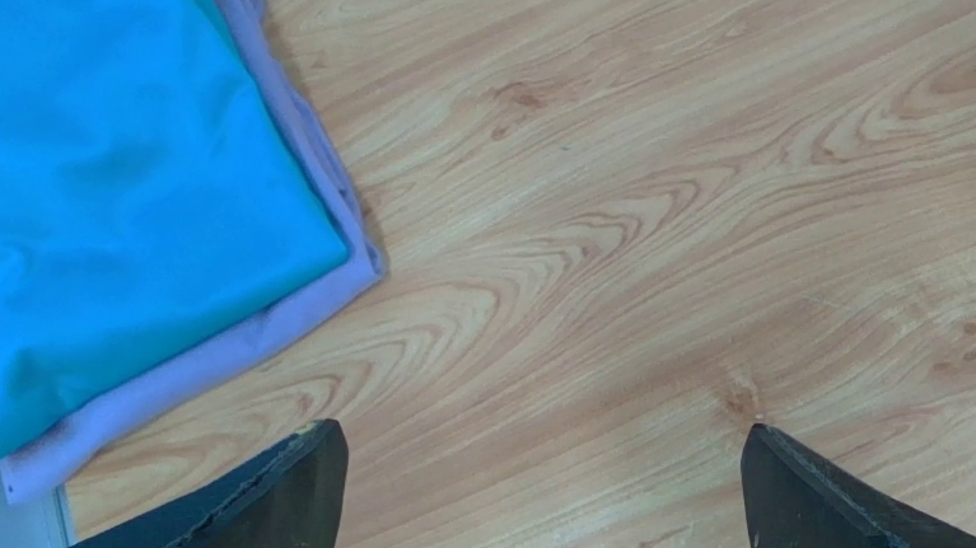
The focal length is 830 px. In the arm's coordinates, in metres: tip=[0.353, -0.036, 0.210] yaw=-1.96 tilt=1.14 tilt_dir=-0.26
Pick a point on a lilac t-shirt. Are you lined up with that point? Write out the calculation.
Lilac t-shirt: at (306, 140)
Spot straight below the gripper: (683, 506)
Gap right in the image ≈ -0.168 m
Gap up in the image ≈ 0.170 m
Image right, in the arm's axes = (cos(yaw), sin(yaw)) = (cos(-1.96), sin(-1.96)) = (-0.379, -0.925)
Image up, in the arm's axes = (-sin(yaw), cos(yaw)) = (0.925, -0.379)
Move = gap right · image right + gap up · image up = -0.168 · (-0.379, -0.925) + 0.170 · (0.925, -0.379) = (0.221, 0.091) m
New position = tip + move = (0.353, -0.036) + (0.221, 0.091) = (0.574, 0.055) m
Length of the move = √(0.221² + 0.091²) = 0.239 m
Lined up (within 0.02 m)? 0.239 ≥ 0.02, so no
